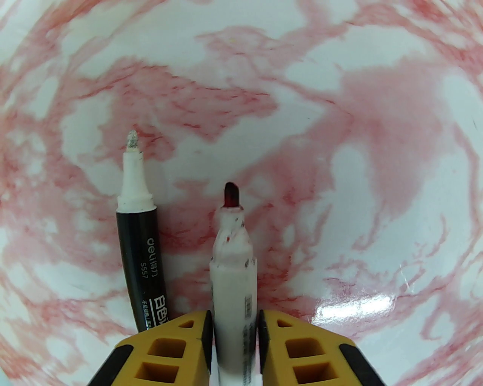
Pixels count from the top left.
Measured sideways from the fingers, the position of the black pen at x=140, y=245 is 2.6 cm to the left.
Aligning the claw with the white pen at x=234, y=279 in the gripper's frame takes 0.5 cm to the right and 2.7 cm up.
